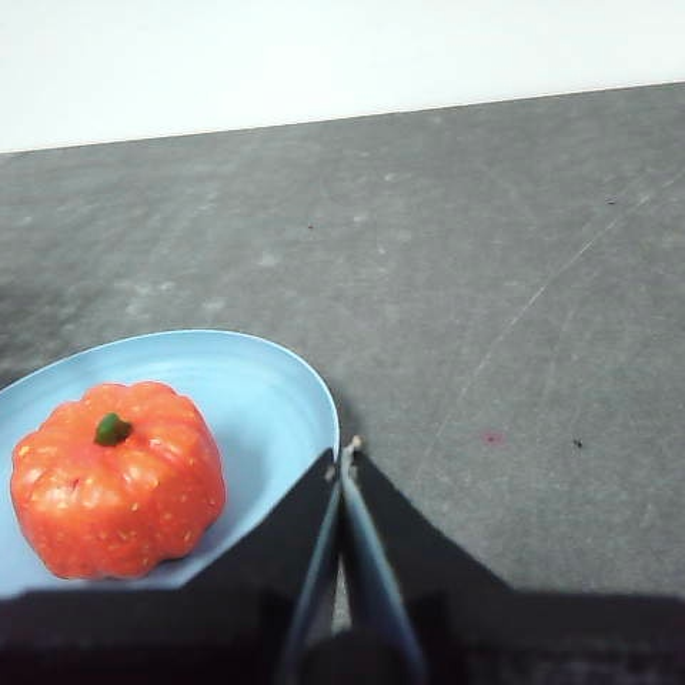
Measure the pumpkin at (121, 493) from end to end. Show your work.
Real size ≈ 7.4 cm
Edge pixels: (75, 401), (156, 563)
Size in pixels = √((156 − 75)² + (563 − 401)²) = 181 px
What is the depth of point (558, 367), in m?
0.327
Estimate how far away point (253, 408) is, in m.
0.330
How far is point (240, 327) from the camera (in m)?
0.404
